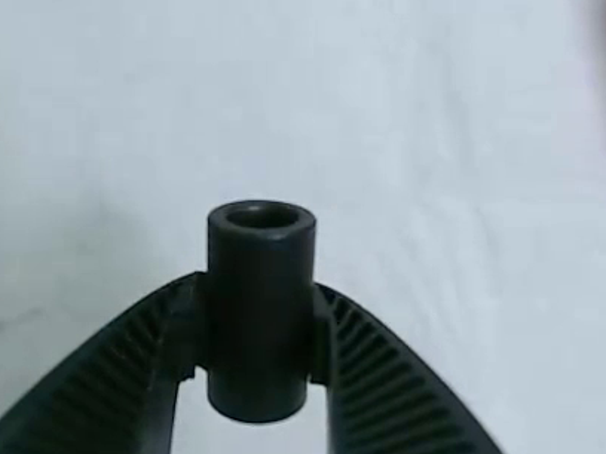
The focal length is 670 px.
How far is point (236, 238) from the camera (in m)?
0.12
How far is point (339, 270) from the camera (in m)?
0.20
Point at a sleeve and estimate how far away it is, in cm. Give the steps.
Position in the image: (259, 279)
Opposite edges: (257, 423), (265, 201)
Apparent size = sqrt((265 - 257)^2 + (423 - 201)^2) = 222 px
Physical size: about 4.3 cm
Distance from the camera = focal length * physical size / apparent size = 670 * 4.3 / 222 = 13.0 cm
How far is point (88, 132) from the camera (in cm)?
21.2
